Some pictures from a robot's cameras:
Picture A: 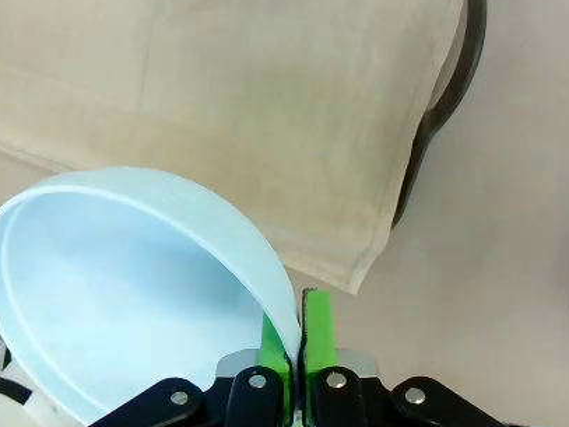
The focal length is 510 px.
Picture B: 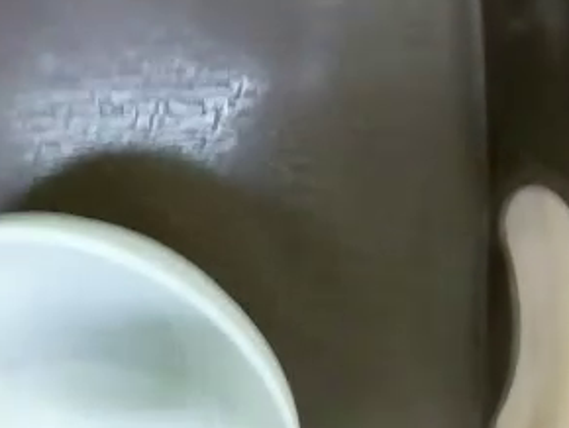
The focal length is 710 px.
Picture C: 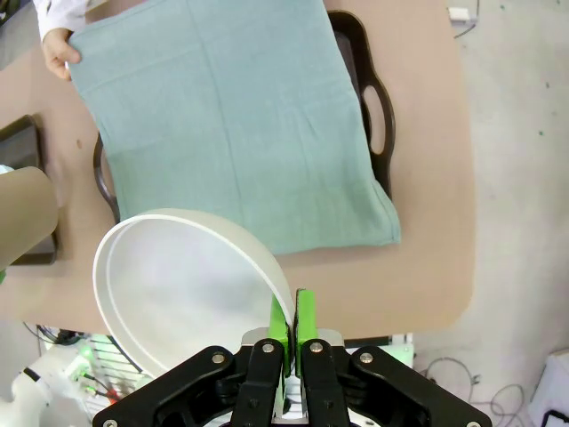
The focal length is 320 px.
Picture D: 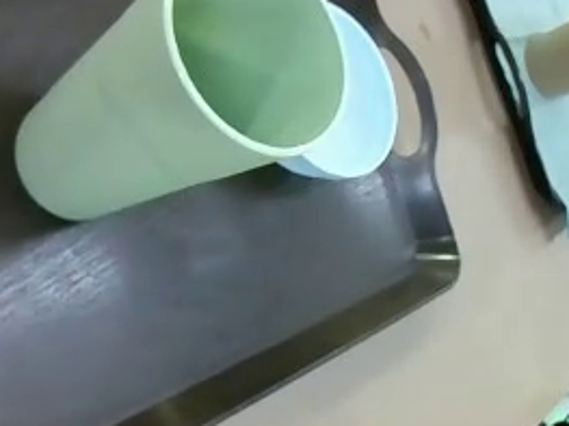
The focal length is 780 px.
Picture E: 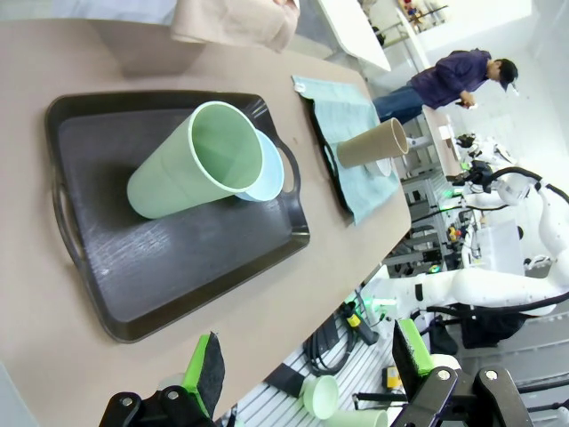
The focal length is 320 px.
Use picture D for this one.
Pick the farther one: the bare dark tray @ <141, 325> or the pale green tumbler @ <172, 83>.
the bare dark tray
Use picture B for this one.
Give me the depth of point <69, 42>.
16.9cm
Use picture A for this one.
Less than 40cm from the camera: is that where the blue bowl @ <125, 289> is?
yes
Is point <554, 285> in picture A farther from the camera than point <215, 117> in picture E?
yes
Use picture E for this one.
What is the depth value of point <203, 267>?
41.9cm
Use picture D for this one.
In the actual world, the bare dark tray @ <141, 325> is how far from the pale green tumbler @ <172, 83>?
18.4cm
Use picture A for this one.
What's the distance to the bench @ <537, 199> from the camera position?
34.3cm
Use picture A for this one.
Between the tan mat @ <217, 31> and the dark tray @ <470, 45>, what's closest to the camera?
the dark tray
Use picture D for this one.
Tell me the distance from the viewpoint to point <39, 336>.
36.8cm
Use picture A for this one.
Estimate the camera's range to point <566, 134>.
32.0cm
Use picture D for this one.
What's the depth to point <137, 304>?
40.8cm
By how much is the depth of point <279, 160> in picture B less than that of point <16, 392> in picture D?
17.2cm
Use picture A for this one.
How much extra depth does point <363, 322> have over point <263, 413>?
31.6cm
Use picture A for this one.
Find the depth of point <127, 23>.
33.9cm
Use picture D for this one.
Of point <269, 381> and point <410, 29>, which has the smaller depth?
point <269, 381>
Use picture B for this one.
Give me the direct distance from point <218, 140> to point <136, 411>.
7.6cm
